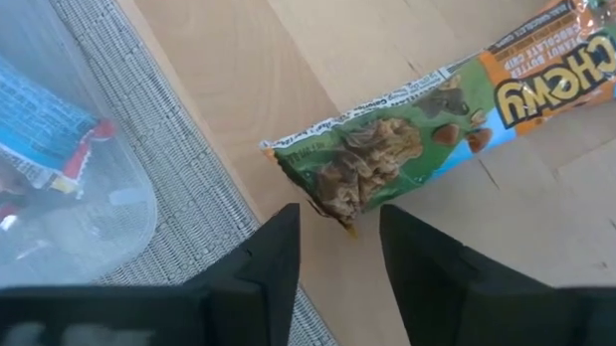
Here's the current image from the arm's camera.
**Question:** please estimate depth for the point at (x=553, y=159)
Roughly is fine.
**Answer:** Approx. 102 mm

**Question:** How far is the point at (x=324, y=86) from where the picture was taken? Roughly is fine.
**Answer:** Approx. 120 mm

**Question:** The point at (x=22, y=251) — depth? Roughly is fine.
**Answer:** Approx. 161 mm

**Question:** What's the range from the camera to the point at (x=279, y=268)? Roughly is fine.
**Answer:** Approx. 70 mm

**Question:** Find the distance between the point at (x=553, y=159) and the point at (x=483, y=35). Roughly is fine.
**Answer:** Approx. 47 mm

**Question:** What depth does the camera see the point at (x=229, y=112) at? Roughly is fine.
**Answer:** Approx. 130 mm

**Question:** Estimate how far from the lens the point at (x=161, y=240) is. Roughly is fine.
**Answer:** Approx. 141 mm

